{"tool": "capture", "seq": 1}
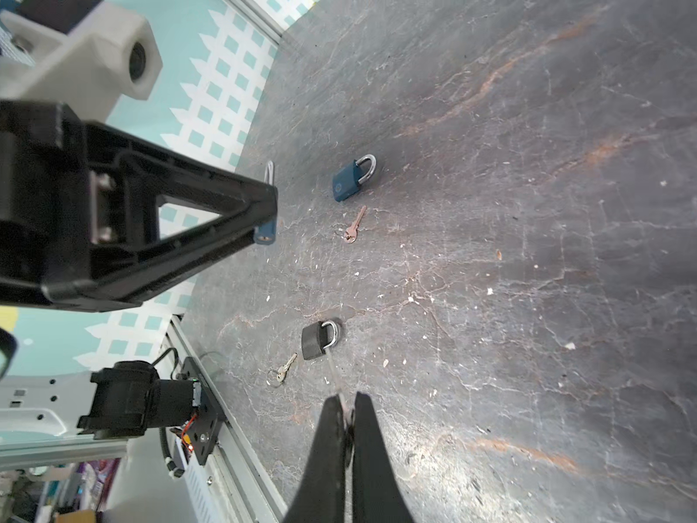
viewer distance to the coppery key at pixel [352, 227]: 12.8 inches
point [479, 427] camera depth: 7.4 inches
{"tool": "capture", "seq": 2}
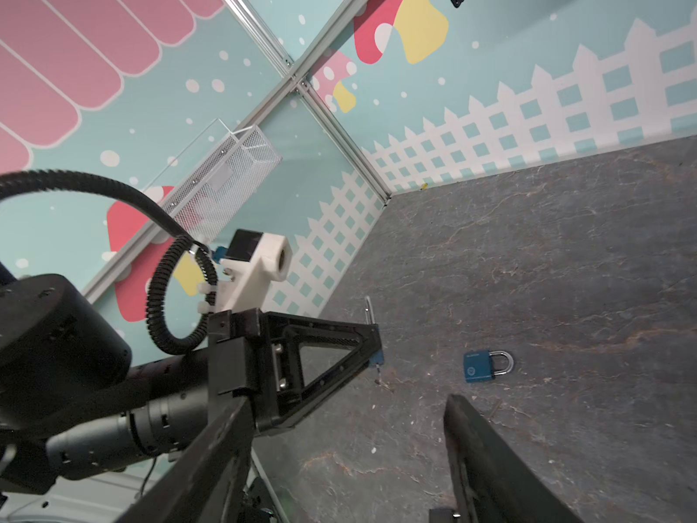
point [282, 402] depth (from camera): 7.1 inches
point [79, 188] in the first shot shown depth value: 4.3 inches
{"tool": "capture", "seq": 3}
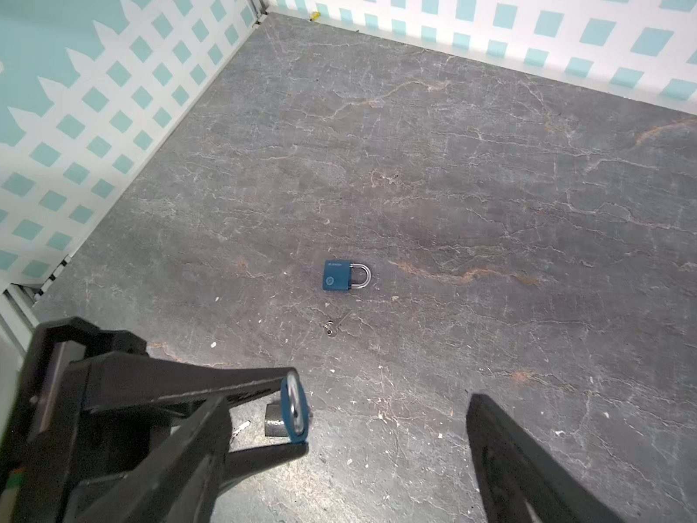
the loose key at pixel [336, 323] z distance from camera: 14.8 inches
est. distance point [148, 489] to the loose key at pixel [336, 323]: 12.5 inches
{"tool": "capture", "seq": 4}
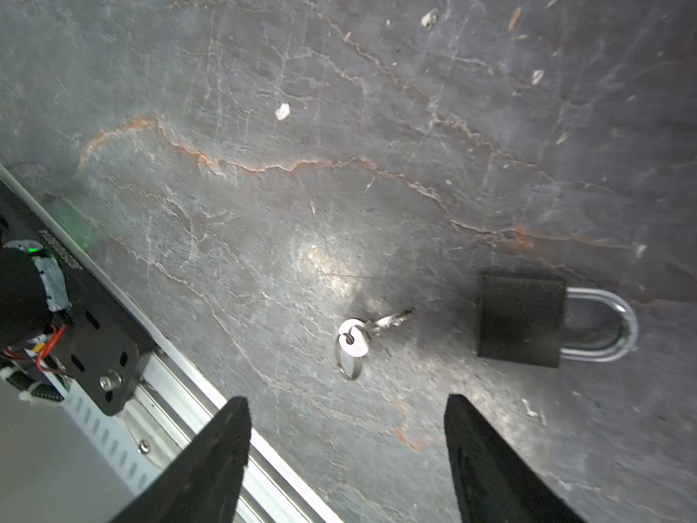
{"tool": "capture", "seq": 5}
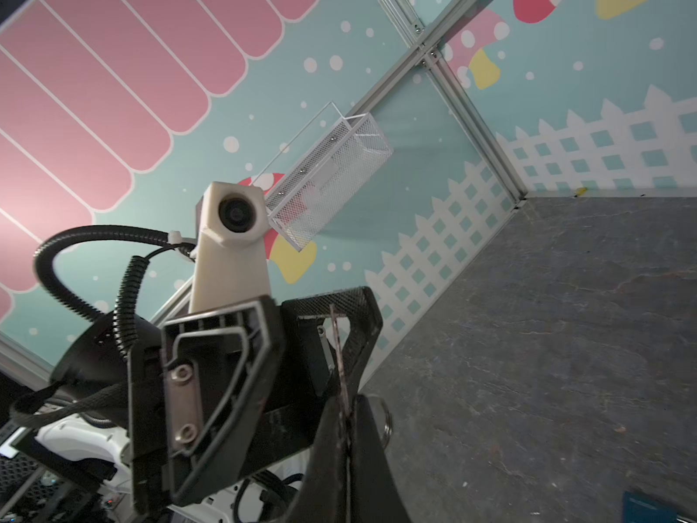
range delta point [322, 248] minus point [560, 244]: 5.8 inches
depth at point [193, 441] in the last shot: 4.3 inches
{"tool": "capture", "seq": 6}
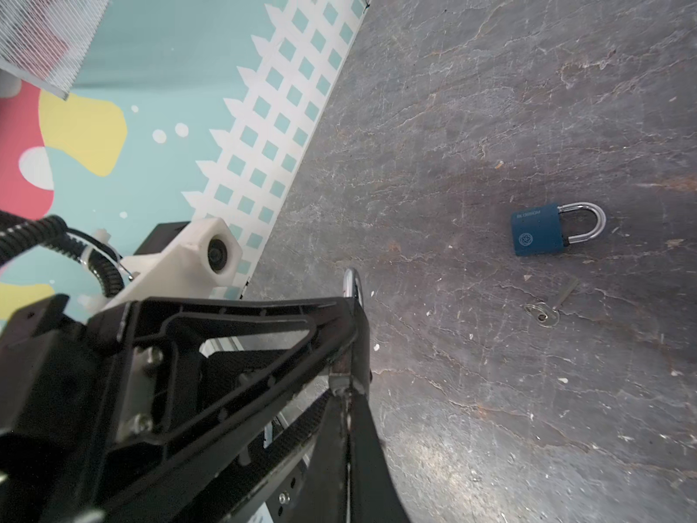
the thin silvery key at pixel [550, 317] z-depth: 9.0 inches
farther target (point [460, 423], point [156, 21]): point [156, 21]
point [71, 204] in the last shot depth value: 18.0 inches
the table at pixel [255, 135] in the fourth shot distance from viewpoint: 5.8 inches
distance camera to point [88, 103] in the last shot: 17.0 inches
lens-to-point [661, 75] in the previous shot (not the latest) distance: 15.3 inches
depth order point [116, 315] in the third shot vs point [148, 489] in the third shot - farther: point [116, 315] in the third shot
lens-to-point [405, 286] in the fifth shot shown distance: 29.8 inches
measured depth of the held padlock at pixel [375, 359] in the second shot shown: 8.1 inches
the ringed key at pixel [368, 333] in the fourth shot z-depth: 5.7 inches
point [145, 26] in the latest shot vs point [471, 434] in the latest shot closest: point [471, 434] in the latest shot
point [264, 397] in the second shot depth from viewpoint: 7.0 inches
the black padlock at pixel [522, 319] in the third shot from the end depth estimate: 4.3 inches
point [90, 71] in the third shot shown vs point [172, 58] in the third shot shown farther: point [172, 58] in the third shot shown
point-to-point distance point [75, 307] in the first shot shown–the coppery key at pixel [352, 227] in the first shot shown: 9.5 inches
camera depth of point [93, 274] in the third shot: 19.6 inches
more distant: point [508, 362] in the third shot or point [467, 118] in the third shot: point [467, 118] in the third shot
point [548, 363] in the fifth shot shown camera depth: 16.5 inches
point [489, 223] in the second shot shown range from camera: 21.8 inches
